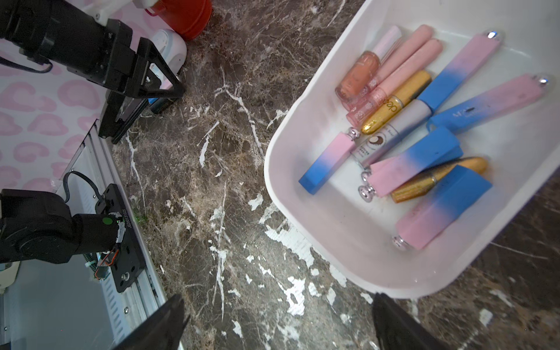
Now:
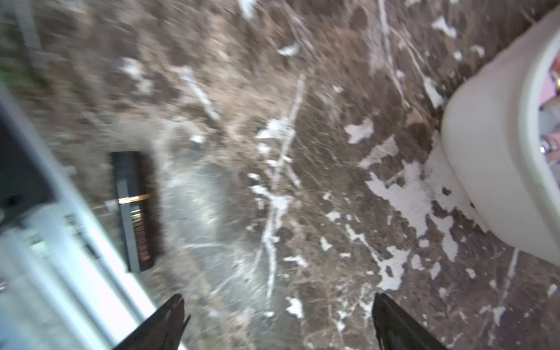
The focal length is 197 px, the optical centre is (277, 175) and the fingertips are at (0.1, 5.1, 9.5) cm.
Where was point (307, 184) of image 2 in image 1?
[234, 240]
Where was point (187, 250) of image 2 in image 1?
[186, 288]
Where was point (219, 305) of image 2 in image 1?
[199, 325]
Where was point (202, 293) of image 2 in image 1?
[192, 316]
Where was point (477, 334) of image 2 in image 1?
out of view
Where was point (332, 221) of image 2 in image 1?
[250, 262]
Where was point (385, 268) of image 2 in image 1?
[289, 295]
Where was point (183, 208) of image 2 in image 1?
[183, 264]
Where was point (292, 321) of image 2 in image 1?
[237, 340]
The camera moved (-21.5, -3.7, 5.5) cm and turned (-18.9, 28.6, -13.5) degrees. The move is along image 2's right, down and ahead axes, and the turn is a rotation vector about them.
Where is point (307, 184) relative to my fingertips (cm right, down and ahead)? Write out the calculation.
In image 1: (234, 240)
Lens distortion: small
Corrected for the turn = (234, 240) rotated by (18.9, -28.6, 13.5) degrees = (101, 153)
Parallax in x = 101 - 307 = -206 px
Pixels from centre = 101 - 277 = -176 px
Depth = (focal length · move right - pixels from centre · move ahead) / parallax = (197 · (-21.5) - (-176) · 5.5) / (-206) = (-4235.5 - (-968)) / (-206) = -3267.5 / (-206) = 15.9 cm
Right of the camera = (x - centre x) · depth / focal length = (307 - 277) · 15.9 / 197 = 2.4 cm
Down from the camera = (y - centre y) · depth / focal length = (184 - 175) · 15.9 / 197 = 0.7 cm
From the fingertips = (right, down, depth) - fingertips = (2.4, 0.7, 15.9) - (0.1, 5.1, 9.5) = (2.3, -4.4, 6.4) cm
Is that point where the fingertips would close? no
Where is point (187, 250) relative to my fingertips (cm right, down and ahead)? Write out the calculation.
In image 1: (186, 288)
Lens distortion: small
Corrected for the turn = (186, 288) rotated by (18.9, -28.6, 13.5) degrees = (12, 201)
Parallax in x = 12 - 187 = -175 px
Pixels from centre = 12 - 277 = -265 px
Depth = (focal length · move right - pixels from centre · move ahead) / parallax = (197 · (-21.5) - (-265) · 5.5) / (-175) = (-4235.5 - (-1457.5)) / (-175) = -2778 / (-175) = 15.9 cm
Right of the camera ≈ -7.3 cm
Down from the camera ≈ 5.7 cm
From the fingertips = (right, down, depth) - fingertips = (-7.3, 5.7, 15.9) - (0.1, 5.1, 9.5) = (-7.4, 0.6, 6.4) cm
Is that point where the fingertips would close? no
